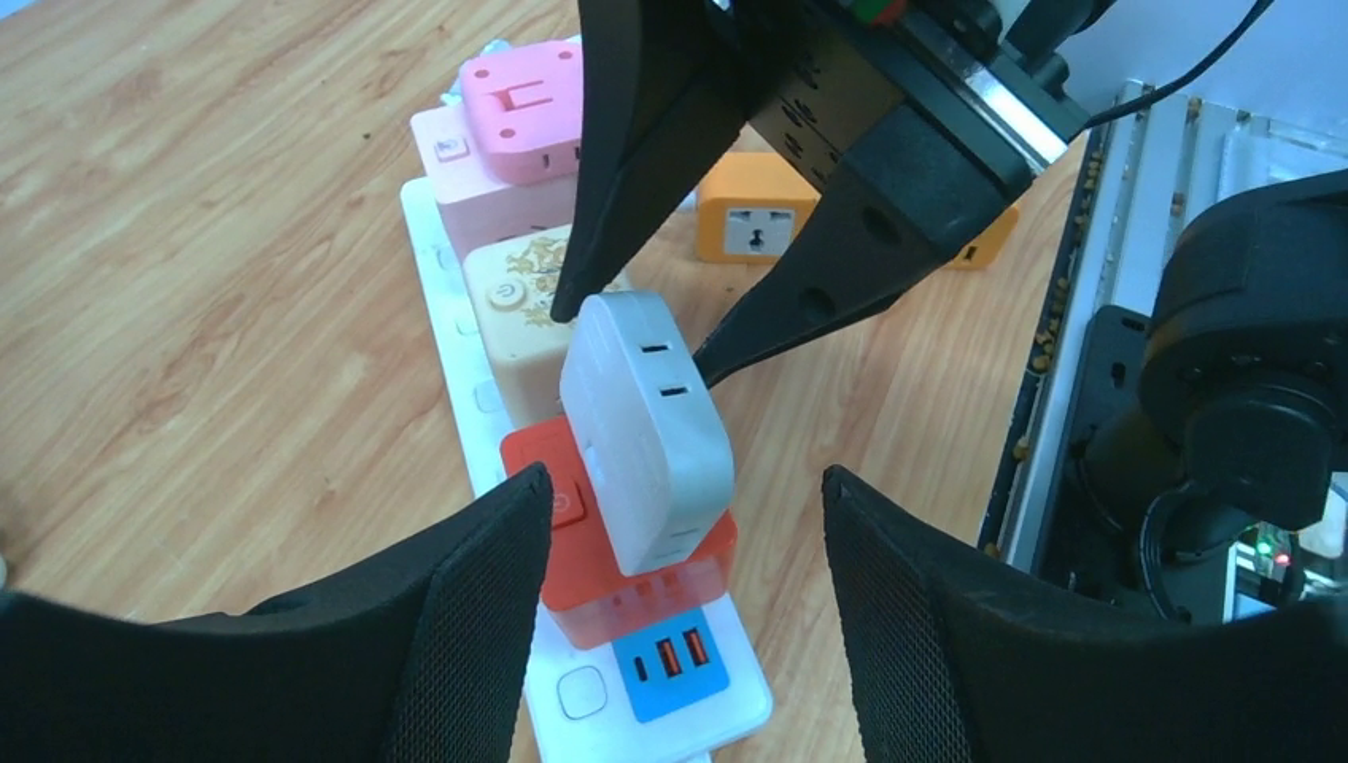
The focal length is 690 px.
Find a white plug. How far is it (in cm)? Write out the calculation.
Pixel: (647, 429)
Opposite edges: (601, 294), (691, 553)
Size in pixels = √((691 - 601)² + (553 - 294)²) = 274 px
True size ≈ 6.7 cm
Depth = focal length × true size / size in pixels = 690 × 6.7 / 274 = 16.9 cm
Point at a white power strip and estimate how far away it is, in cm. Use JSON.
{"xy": [587, 730], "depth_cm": 22.5}
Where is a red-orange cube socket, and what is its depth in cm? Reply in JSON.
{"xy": [606, 604], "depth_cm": 19.8}
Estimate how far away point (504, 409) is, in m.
0.29
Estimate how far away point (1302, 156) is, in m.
0.42
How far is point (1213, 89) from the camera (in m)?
0.44
